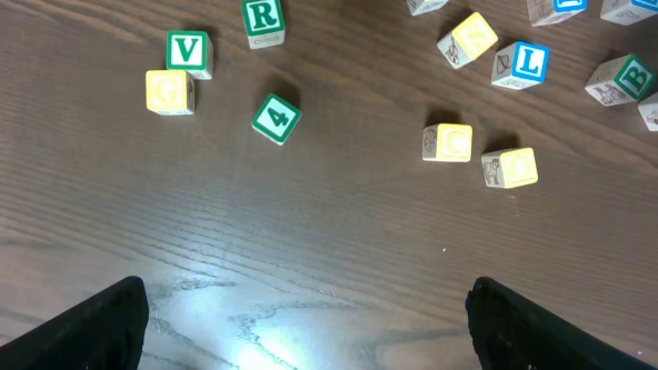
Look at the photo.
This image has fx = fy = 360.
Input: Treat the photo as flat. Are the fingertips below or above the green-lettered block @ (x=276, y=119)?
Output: below
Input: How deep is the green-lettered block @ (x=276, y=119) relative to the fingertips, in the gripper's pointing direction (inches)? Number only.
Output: 7.9
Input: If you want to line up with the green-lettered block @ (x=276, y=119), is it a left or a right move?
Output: left
